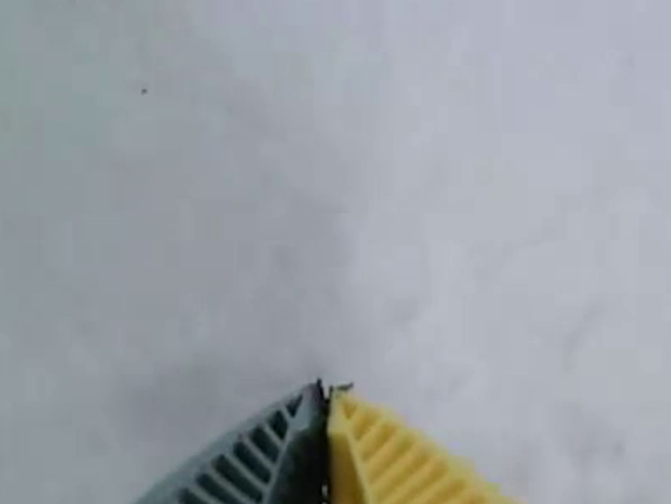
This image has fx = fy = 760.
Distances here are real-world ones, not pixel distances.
### Please determine how far apart the spot at pixel (156, 194) and the spot at pixel (656, 31) are.
4.0 inches.

### How far from the camera would you say the spot at pixel (656, 31) is?
5.8 inches.

### Order the spot at pixel (401, 24) and the spot at pixel (413, 488) by distance to the camera: which is closest?
The spot at pixel (413, 488).

### Report the depth value at the spot at pixel (438, 353).
5.6 inches.

### Camera distance of the spot at pixel (658, 73)?
5.7 inches.

### Estimate the camera's range to the spot at pixel (425, 298).
5.6 inches.

